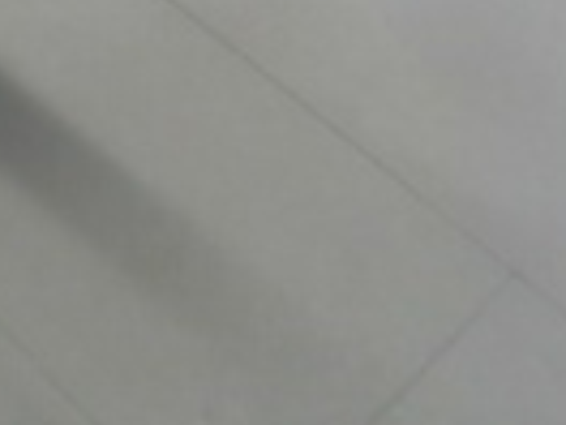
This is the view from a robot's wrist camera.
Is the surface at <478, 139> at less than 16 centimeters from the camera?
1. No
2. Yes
1. No

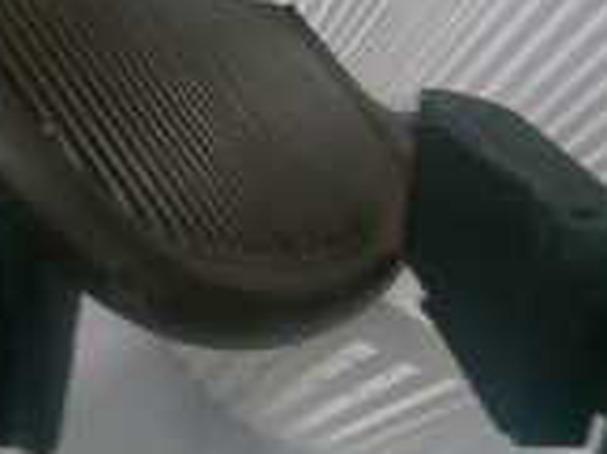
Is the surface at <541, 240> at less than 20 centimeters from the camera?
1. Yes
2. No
1. Yes

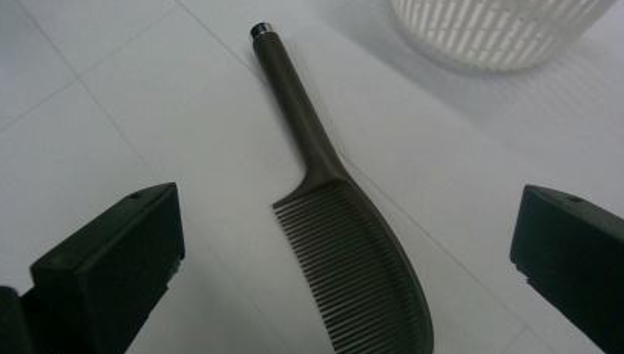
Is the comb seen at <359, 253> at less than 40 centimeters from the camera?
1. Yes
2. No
1. Yes

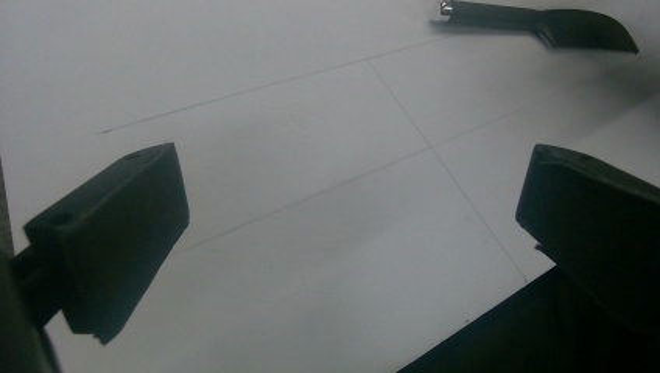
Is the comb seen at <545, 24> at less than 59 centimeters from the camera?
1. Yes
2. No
1. Yes

